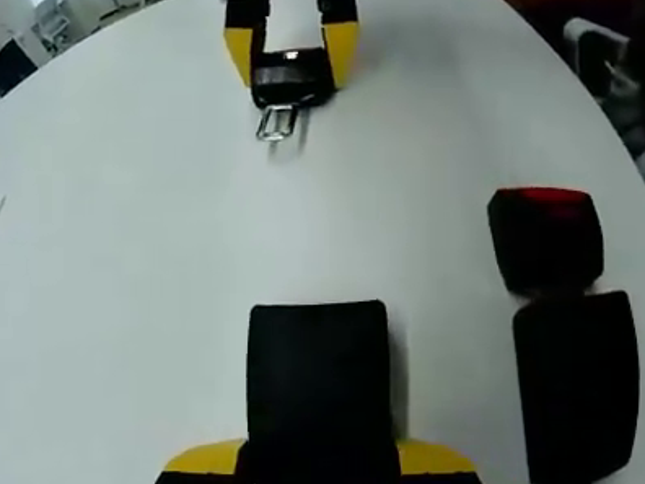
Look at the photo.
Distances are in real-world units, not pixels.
The distance of the spot at pixel (394, 4) from the spot at pixel (69, 144) is about 350 millimeters.
Looking at the spot at pixel (448, 87) and the spot at pixel (69, 144), the one further back is the spot at pixel (69, 144).
Taking depth into account, the spot at pixel (196, 325) and the spot at pixel (448, 87) are 214 millimeters apart.
